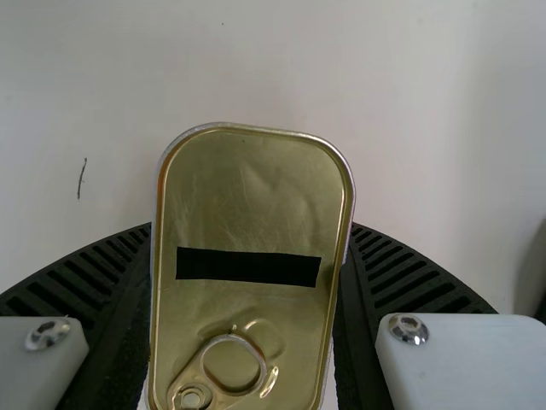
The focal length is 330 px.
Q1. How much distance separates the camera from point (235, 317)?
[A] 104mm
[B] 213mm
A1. A

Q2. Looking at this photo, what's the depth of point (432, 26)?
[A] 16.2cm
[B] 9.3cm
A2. A

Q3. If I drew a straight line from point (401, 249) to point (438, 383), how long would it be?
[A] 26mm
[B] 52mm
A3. B

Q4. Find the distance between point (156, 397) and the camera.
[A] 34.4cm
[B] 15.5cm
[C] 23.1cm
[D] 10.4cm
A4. D

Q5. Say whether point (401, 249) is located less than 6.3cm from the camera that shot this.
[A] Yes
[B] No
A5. B

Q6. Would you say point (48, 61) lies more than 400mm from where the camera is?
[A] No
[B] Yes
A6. A

